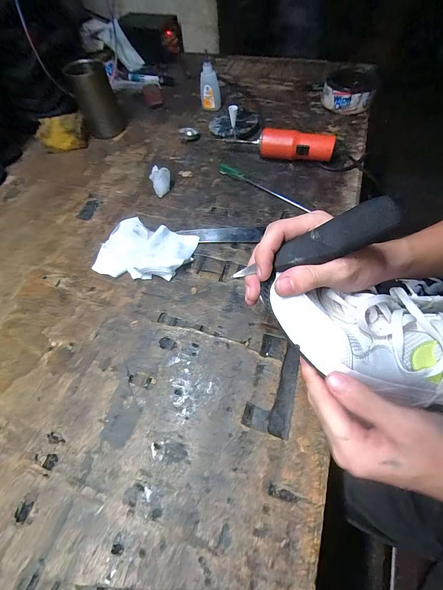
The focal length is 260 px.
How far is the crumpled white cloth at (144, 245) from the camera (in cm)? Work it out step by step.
Opposite edges: (99, 248), (196, 248)
Actual span: about 14.1 cm
Apparent span = 196 - 99 = 97 px
Depth = focal length * actual span / apparent span = 260 * 14.1 / 97 = 37.8 cm
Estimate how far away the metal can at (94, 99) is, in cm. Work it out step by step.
Opposite edges: (79, 59), (111, 139)
Actual span: about 17.8 cm
Apparent span = sqrt((111 - 79)^2 + (139 - 59)^2) = 86 px
Depth = focal length * actual span / apparent span = 260 * 17.8 / 86 = 53.8 cm
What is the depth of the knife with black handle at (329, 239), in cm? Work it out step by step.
Opposite edges: (276, 269), (399, 206)
Actual span: about 11.3 cm
Apparent span = sqrt((399 - 276)^2 + (269 - 206)^2) = 138 px
Depth = focal length * actual span / apparent span = 260 * 11.3 / 138 = 21.3 cm
